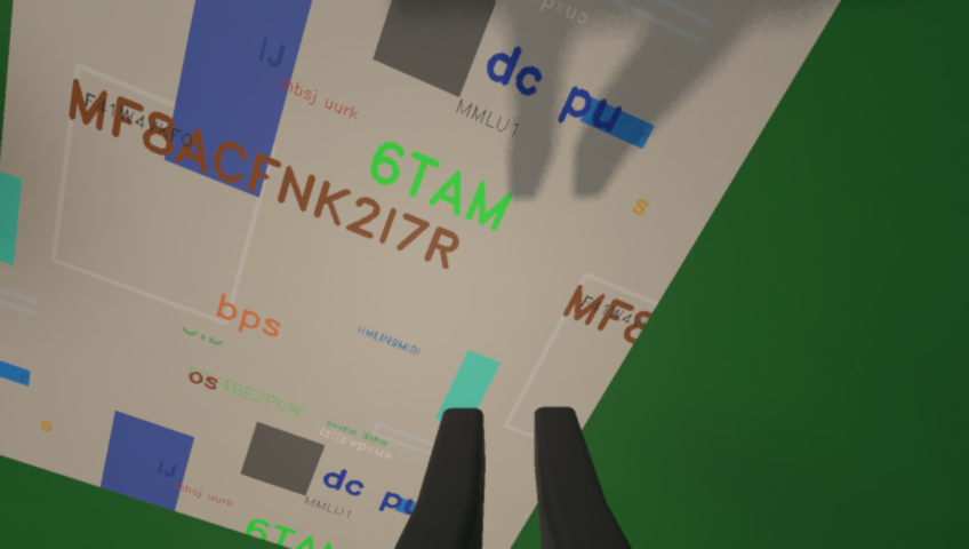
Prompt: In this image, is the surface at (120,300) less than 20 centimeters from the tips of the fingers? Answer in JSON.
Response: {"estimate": true}

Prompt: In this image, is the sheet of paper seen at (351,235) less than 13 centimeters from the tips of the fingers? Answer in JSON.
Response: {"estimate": true}

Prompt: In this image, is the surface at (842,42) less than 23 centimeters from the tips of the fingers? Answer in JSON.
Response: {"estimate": true}

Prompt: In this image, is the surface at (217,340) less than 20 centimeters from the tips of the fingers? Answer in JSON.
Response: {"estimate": true}

